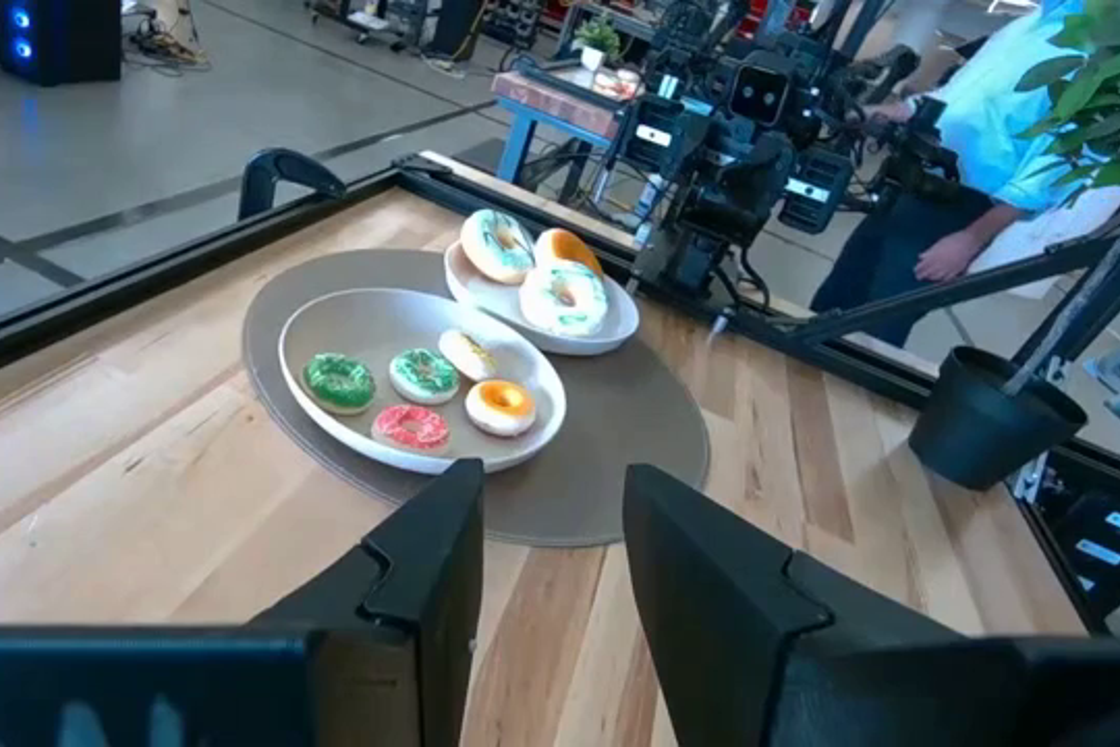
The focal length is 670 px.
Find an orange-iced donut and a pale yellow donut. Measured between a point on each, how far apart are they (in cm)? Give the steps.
Orange-iced donut: pixel (498, 405), depth ≈ 46.8 cm
Pale yellow donut: pixel (465, 353), depth ≈ 49.0 cm
Difference across the image ≈ 4.4 cm
Depth difference = 49.0 − 46.8 = 2.2 cm
Distance = √(difference across the image² + depth difference²) = √(4.4² + 2.2²) = 4.9 cm
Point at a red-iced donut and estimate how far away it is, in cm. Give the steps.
Pixel: (413, 428)
Edge pixels: (373, 420), (447, 434)
Apparent span = √((447 − 373)² + (434 − 420)²) = 75 px
Real span ≈ 4.6 cm
Depth = focal length × real span ÷ apparent span = 670 × 4.6 ÷ 75 = 41.1 cm
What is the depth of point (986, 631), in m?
0.467
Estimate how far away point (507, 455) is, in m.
0.432
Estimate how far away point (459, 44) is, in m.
5.330
